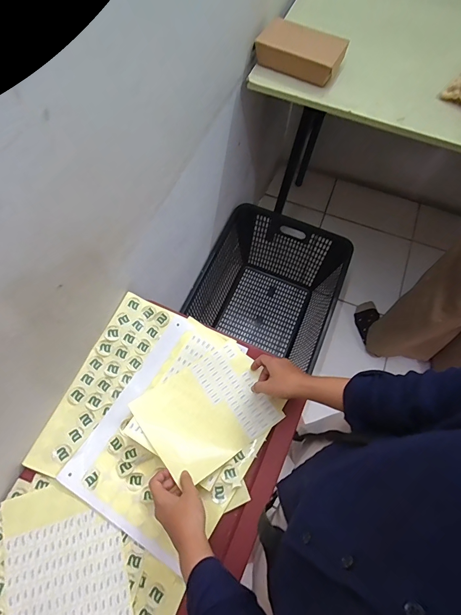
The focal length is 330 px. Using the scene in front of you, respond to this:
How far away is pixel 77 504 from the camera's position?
52.0 centimetres

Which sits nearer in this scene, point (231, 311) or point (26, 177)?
point (26, 177)

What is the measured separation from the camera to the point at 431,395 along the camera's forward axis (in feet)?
1.158

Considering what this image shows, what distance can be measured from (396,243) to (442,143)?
1.018 metres

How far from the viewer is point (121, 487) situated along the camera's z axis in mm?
527

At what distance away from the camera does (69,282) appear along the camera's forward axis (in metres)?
0.457

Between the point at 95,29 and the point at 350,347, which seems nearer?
the point at 95,29

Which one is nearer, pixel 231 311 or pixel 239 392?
pixel 239 392

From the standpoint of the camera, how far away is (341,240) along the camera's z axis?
3.801 ft

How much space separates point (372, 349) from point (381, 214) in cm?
78.5

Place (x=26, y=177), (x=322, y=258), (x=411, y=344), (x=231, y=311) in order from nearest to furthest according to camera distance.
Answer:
(x=26, y=177) → (x=411, y=344) → (x=322, y=258) → (x=231, y=311)

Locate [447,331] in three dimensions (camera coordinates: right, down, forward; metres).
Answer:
(0.629, 0.070, 0.959)

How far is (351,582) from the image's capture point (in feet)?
0.717

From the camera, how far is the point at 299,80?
753 millimetres

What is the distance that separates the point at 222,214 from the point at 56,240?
28.63 inches

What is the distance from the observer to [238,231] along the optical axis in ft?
4.252

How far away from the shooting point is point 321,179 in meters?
1.682

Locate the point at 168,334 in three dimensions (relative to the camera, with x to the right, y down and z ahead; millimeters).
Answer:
(-116, 50, 623)

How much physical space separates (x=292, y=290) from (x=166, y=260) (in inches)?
30.38

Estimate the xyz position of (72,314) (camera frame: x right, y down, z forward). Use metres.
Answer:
(-0.237, 0.010, 0.494)

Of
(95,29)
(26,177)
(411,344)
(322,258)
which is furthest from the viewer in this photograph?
(322,258)

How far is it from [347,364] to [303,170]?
3.091 feet

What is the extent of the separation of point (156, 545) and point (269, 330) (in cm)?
97.8
